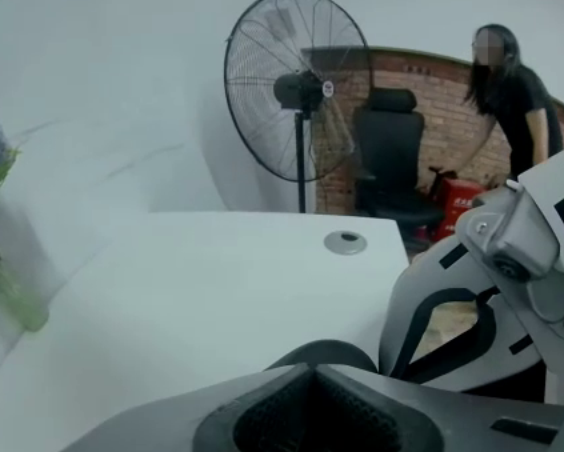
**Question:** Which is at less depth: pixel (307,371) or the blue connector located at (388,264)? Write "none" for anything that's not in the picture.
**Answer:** none

